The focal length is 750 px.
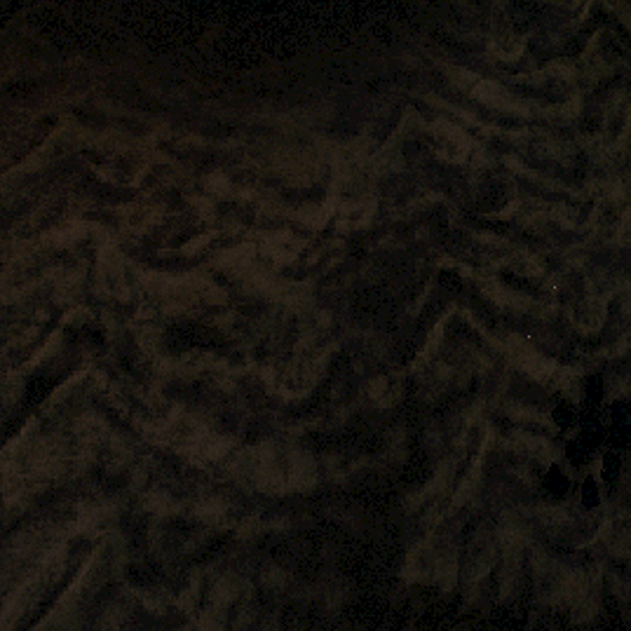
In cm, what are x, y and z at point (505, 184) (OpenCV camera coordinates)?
(88, -61, 337)

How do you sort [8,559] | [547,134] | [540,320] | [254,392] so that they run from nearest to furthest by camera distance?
[8,559]
[254,392]
[540,320]
[547,134]

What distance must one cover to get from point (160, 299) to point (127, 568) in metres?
0.83

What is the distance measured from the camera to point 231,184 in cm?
295

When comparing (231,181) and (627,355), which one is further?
(627,355)

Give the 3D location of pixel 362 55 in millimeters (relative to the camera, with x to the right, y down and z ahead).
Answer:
(204, -1172, 3255)

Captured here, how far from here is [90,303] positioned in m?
2.74

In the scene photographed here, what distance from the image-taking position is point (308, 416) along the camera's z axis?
2881 millimetres

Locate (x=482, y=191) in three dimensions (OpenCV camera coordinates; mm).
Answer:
(759, -563, 3328)

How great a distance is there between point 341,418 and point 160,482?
630 millimetres

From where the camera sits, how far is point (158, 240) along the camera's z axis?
2859mm

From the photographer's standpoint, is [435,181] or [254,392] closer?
[254,392]

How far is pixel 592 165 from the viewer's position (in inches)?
140

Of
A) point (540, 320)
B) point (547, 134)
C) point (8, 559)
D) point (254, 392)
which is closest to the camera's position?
point (8, 559)

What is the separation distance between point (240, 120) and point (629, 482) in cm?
224

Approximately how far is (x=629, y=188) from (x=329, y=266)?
5.66 ft

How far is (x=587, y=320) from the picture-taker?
11.0ft

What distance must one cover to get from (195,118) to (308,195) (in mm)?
535

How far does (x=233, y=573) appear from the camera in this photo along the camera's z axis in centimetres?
269

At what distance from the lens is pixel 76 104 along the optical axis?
2.86 metres

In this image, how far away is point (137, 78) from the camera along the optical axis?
2931mm

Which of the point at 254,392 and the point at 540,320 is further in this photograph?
the point at 540,320

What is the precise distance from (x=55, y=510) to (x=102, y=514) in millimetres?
135
